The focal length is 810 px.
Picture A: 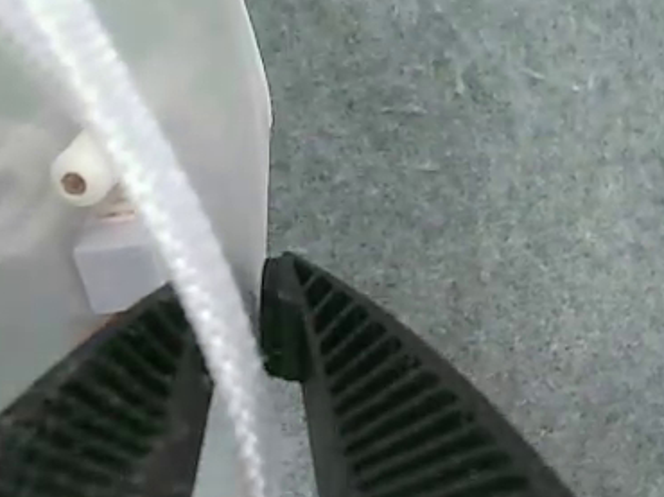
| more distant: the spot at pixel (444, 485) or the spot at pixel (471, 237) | spot at pixel (471, 237) |
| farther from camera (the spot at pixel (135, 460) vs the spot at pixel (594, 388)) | spot at pixel (594, 388) |
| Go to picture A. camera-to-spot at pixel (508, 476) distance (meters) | 0.091 |
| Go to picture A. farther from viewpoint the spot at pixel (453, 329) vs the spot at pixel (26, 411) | spot at pixel (453, 329) |
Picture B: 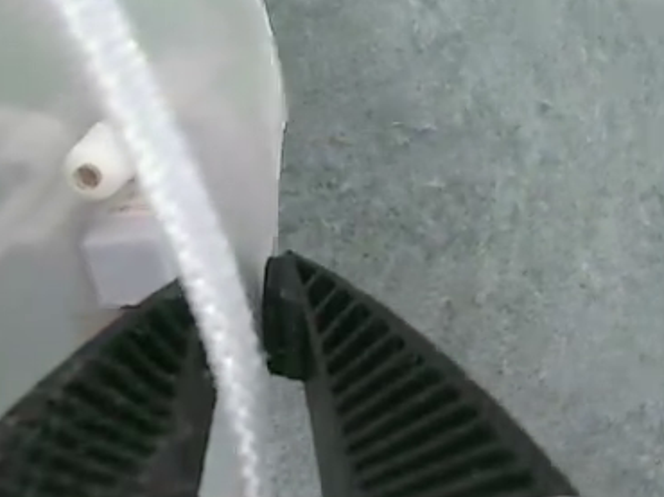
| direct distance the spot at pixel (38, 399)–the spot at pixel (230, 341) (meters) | 0.031 |
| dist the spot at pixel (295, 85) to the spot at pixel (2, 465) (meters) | 0.222 |
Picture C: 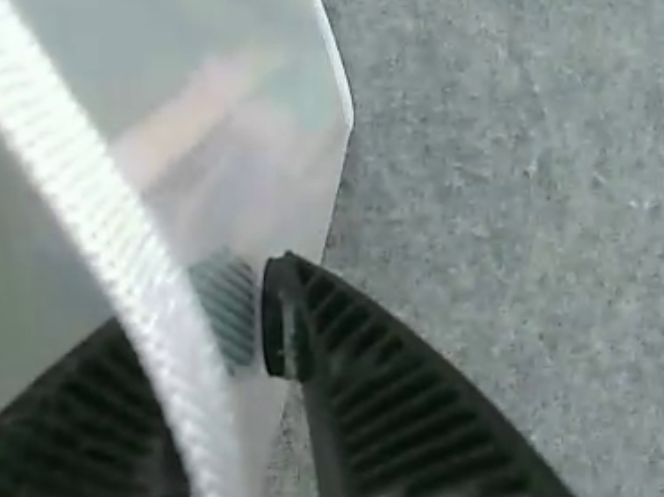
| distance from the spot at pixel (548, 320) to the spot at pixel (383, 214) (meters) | 0.081 |
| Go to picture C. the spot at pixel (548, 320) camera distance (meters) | 0.329 |
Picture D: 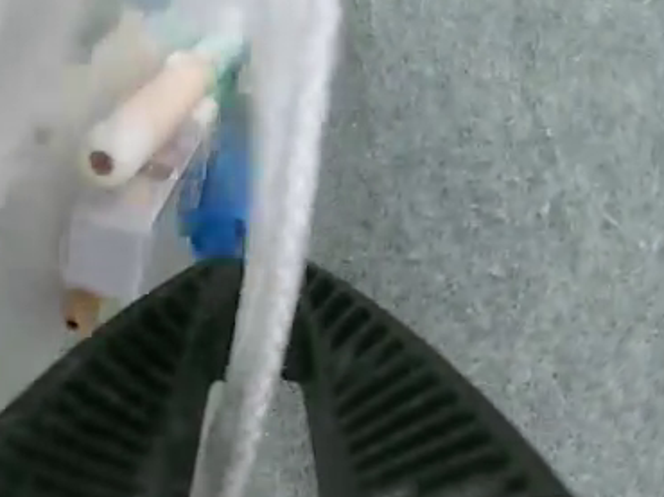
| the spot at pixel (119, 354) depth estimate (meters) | 0.109 |
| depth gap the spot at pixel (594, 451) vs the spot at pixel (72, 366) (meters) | 0.241 |
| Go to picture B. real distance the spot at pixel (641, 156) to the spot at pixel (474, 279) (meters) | 0.086 |
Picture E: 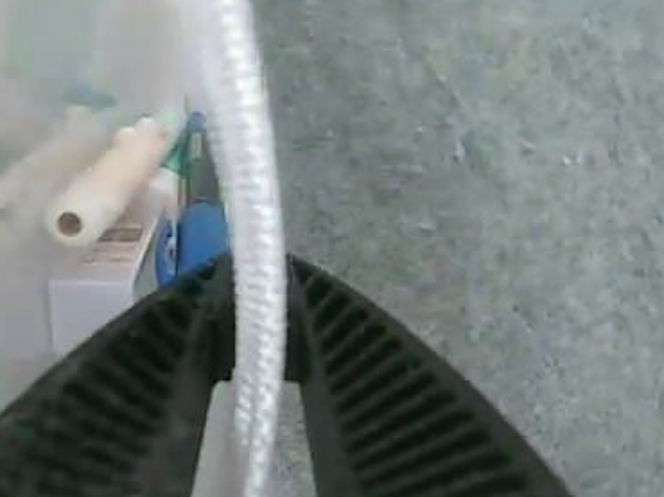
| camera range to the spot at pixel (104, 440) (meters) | 0.095 |
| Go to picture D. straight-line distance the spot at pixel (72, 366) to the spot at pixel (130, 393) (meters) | 0.009 |
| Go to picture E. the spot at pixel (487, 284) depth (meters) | 0.329 |
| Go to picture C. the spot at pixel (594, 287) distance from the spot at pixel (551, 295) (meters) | 0.019 |
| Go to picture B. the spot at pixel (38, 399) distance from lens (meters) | 0.101 |
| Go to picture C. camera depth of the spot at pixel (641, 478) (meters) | 0.351 |
